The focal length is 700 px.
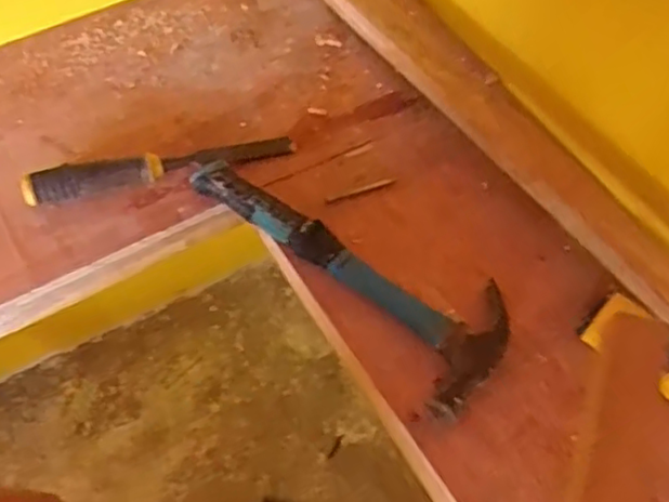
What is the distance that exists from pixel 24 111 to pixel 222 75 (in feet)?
0.672

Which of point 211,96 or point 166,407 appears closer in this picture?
point 211,96

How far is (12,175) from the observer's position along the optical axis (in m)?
0.667

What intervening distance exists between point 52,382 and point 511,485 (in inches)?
39.43

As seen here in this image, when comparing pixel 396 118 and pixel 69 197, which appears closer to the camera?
pixel 69 197

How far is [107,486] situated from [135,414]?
0.132 meters

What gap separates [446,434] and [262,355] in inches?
32.88

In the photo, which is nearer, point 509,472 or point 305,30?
point 509,472

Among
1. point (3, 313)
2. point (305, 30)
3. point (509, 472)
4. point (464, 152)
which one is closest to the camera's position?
point (509, 472)

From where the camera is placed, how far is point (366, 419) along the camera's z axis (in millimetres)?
1285

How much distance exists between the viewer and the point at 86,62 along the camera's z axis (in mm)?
755

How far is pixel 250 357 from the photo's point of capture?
1.364 metres

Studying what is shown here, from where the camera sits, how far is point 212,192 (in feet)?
2.127

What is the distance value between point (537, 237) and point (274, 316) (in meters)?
0.819

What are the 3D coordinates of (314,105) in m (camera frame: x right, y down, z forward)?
(-0.021, -0.152, 0.733)

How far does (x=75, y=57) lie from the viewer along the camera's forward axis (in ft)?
2.470

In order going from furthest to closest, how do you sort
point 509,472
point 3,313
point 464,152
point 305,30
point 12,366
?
point 12,366 → point 305,30 → point 464,152 → point 3,313 → point 509,472

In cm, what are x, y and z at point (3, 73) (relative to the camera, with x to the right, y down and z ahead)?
(-34.6, -18.6, 73.5)

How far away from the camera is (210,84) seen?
0.751 m

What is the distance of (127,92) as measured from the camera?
0.726 meters

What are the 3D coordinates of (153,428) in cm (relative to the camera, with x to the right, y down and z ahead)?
(-33.5, 32.9, 129.8)

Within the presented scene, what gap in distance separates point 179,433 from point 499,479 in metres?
0.862

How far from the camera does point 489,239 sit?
0.664 metres
